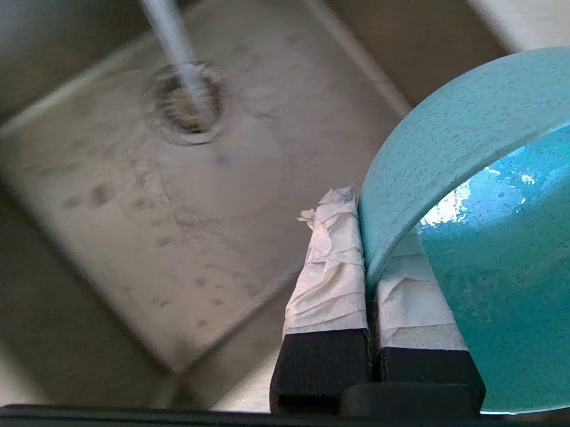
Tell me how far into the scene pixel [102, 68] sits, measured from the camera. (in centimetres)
53.8 centimetres
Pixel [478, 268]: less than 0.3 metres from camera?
Yes
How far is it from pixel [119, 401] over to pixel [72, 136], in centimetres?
34.3 centimetres
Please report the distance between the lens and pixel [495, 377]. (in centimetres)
15.9 centimetres
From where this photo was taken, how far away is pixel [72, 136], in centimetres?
53.2 centimetres
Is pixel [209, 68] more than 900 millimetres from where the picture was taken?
No
